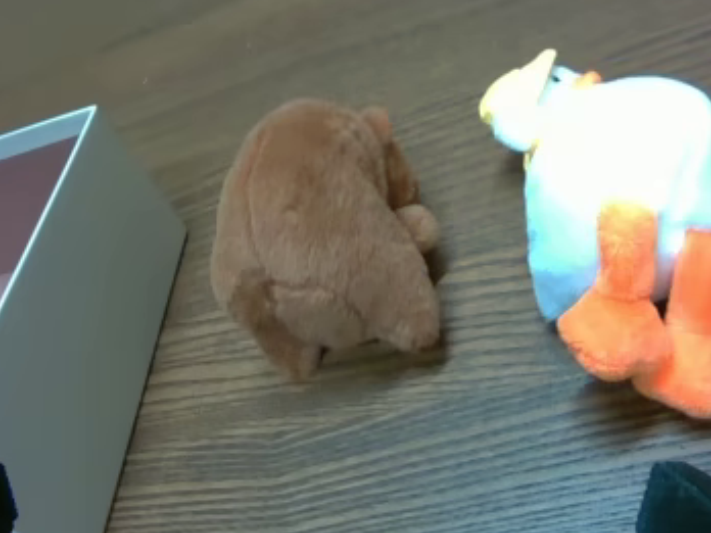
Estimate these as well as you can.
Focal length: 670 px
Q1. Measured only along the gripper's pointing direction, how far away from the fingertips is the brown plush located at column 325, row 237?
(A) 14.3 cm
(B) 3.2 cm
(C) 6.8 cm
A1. (A) 14.3 cm

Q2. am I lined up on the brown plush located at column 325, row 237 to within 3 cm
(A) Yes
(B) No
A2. (A) Yes

